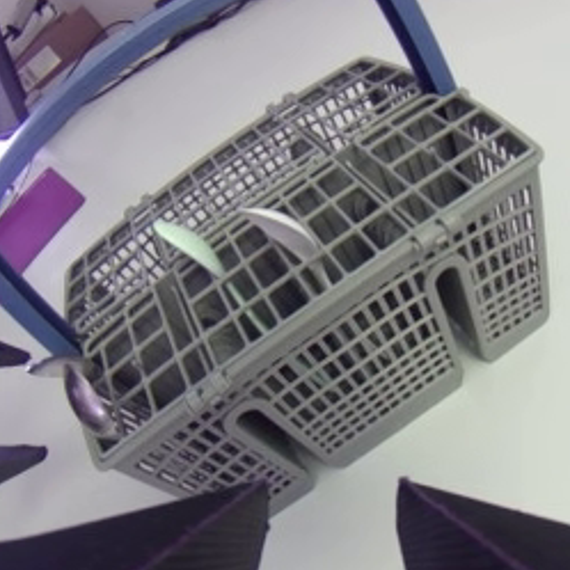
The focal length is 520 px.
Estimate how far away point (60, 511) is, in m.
0.349
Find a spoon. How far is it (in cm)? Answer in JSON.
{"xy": [92, 408], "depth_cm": 17.7}
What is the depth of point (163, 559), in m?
0.052
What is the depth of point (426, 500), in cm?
9.3
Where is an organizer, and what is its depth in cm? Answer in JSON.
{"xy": [264, 367], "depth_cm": 19.1}
